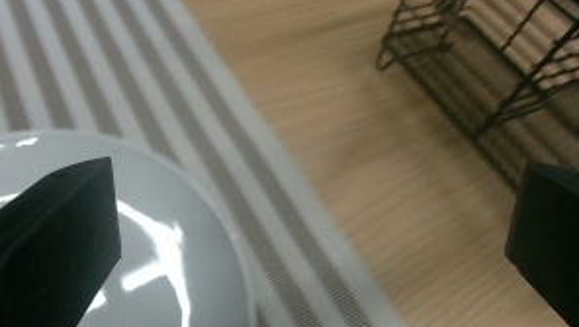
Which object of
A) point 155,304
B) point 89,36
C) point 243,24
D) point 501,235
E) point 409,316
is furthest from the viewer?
point 243,24

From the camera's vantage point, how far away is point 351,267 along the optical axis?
0.225m

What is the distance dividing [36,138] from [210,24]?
0.154m

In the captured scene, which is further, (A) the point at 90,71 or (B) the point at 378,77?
(B) the point at 378,77

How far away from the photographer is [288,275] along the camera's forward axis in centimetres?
21.7

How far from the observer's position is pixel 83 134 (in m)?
0.222

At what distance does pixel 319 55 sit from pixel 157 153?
0.468 ft

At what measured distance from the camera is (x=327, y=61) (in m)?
0.314

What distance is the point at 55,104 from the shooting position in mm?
252

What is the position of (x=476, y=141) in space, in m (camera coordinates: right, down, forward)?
(0.125, -0.015, 0.290)

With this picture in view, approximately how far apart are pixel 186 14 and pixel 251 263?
0.201m

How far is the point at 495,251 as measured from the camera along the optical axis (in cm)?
24.5

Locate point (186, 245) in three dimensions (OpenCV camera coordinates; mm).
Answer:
(-51, 41, 208)

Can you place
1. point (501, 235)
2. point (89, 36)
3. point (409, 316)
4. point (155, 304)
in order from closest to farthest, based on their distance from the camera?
point (155, 304), point (409, 316), point (501, 235), point (89, 36)

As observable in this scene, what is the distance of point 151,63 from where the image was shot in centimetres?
28.3

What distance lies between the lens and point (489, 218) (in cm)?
25.7

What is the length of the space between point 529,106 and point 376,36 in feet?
0.402

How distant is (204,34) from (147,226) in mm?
159

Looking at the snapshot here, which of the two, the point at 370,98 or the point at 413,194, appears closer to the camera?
the point at 413,194

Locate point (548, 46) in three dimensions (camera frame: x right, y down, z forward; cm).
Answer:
(21.7, -9.9, 36.1)

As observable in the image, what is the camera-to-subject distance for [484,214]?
0.258 meters

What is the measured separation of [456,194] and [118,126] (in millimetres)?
210

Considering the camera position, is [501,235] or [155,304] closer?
[155,304]
